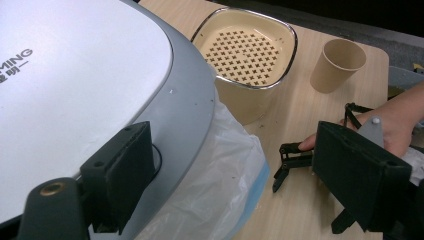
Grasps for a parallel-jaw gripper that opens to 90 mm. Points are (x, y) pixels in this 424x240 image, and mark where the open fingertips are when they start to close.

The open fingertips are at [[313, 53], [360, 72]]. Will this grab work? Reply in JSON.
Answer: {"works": true}

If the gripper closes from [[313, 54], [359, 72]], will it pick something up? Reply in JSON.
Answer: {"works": true}

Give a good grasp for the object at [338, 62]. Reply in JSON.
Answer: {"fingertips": [[313, 52], [358, 78]]}

